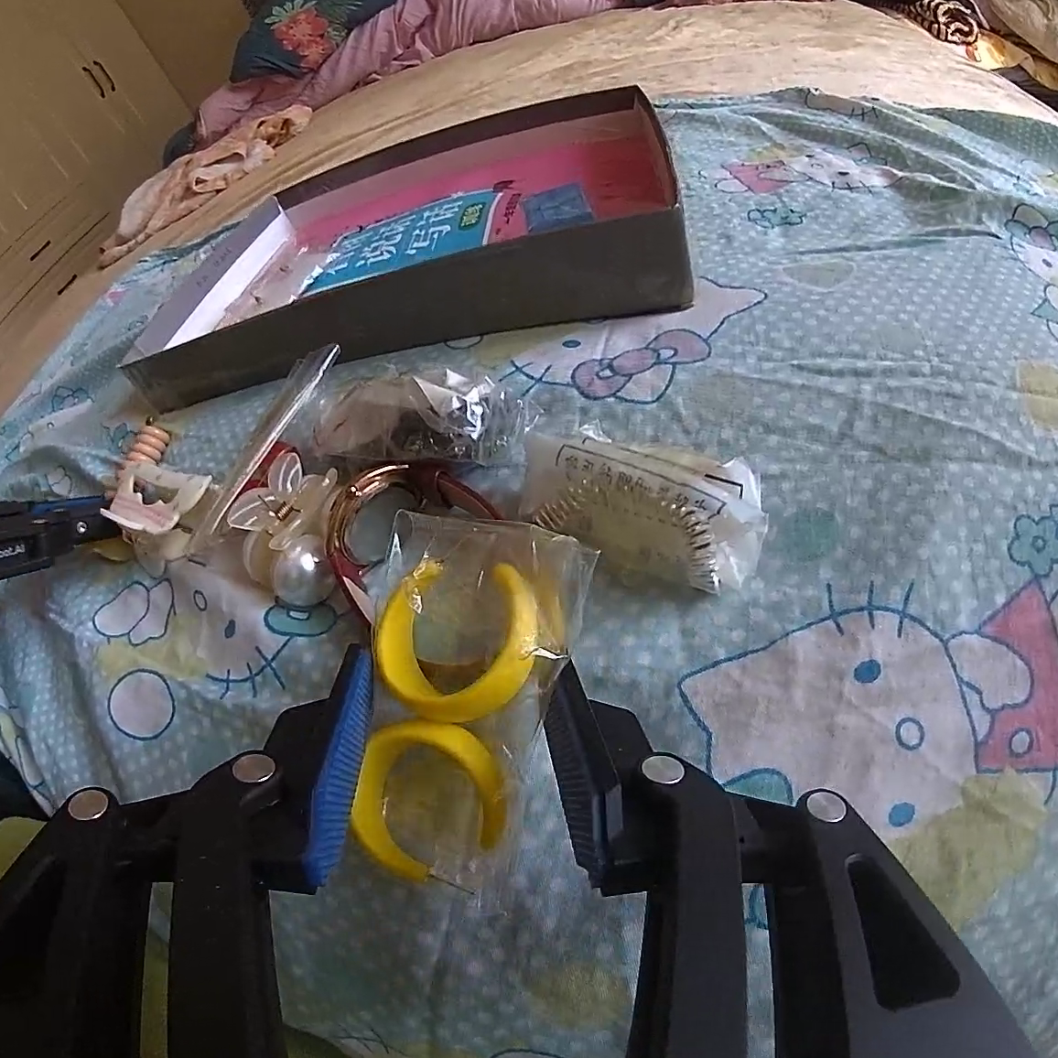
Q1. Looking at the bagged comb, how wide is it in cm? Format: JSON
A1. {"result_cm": 3.7}

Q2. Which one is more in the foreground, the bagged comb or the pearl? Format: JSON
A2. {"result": "bagged comb"}

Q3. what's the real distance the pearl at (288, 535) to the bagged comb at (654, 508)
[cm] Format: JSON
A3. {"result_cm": 10.8}

